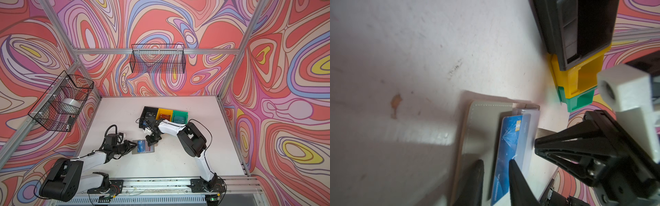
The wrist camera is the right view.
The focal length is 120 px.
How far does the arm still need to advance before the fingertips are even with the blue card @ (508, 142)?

34mm.

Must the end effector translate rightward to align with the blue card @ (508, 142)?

Yes

